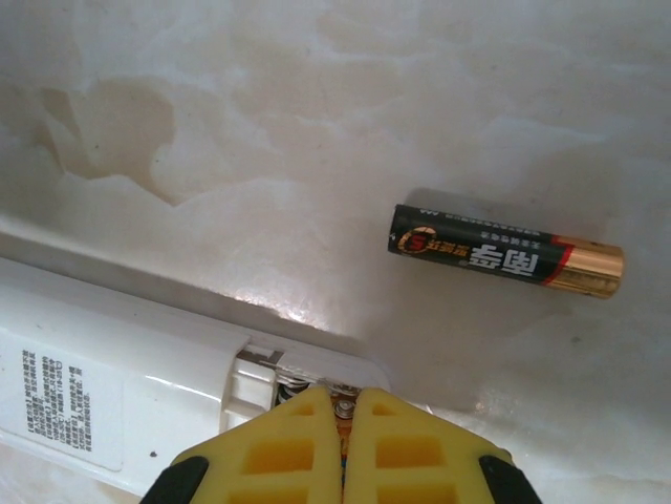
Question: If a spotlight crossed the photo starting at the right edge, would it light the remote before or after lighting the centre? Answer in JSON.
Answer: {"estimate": "after"}

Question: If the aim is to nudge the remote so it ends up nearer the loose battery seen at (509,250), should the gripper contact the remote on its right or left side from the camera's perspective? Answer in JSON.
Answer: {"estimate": "left"}

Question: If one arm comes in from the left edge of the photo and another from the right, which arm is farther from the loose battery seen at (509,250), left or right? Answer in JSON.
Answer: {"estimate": "left"}

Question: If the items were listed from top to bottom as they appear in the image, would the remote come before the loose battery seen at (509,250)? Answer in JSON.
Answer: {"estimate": "no"}

